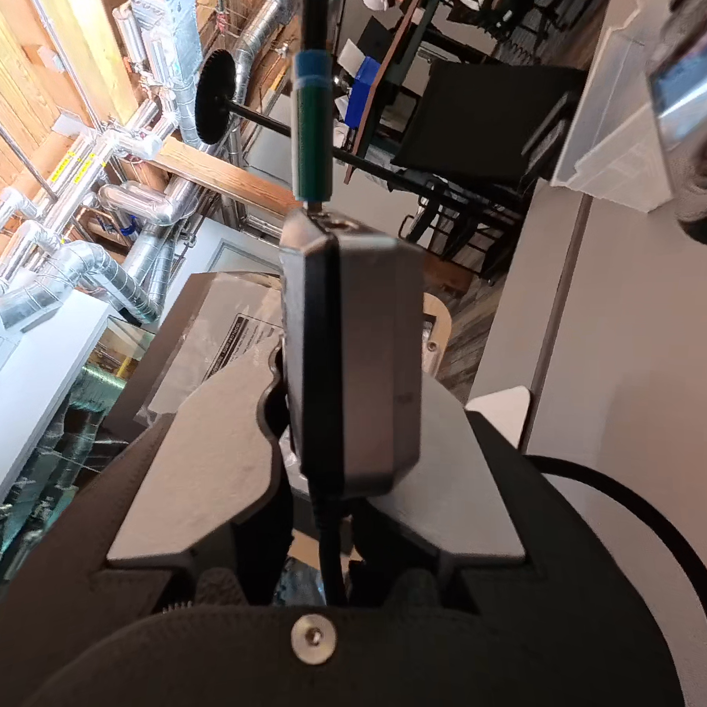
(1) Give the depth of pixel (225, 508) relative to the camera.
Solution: Close to 68 mm.
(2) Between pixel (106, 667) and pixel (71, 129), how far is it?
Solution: 3944 mm or so.
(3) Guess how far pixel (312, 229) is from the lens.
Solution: Somewhere near 71 mm.
